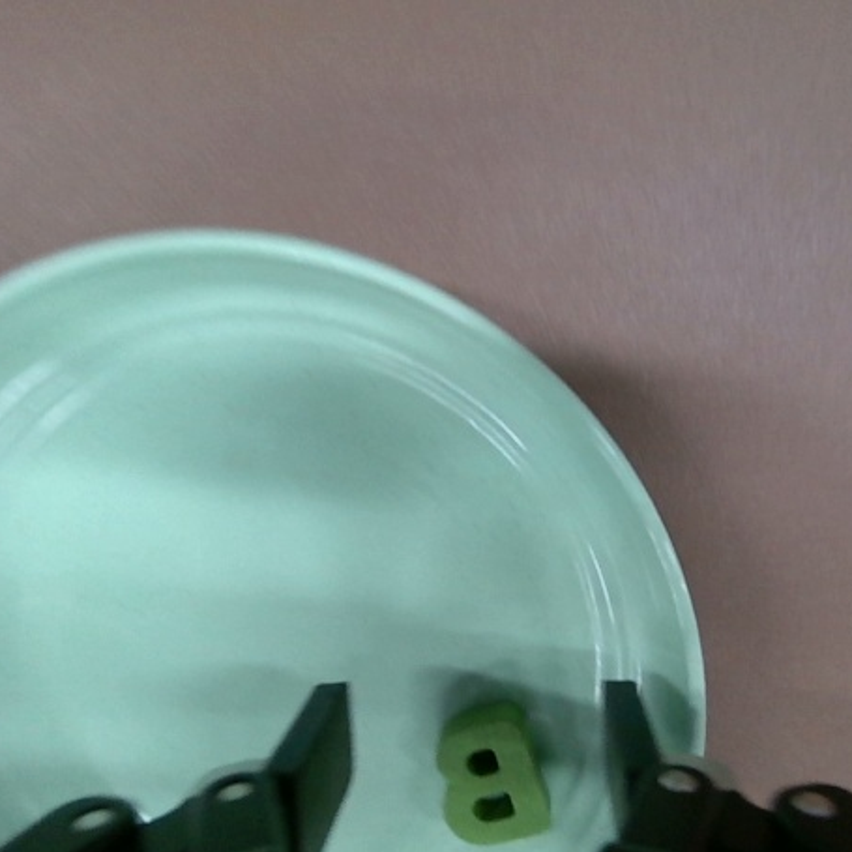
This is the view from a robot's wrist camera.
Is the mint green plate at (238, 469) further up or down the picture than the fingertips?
up
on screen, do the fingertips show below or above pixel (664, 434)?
below
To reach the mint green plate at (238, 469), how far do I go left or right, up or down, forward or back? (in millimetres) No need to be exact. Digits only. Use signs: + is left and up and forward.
[+55, +55, +10]
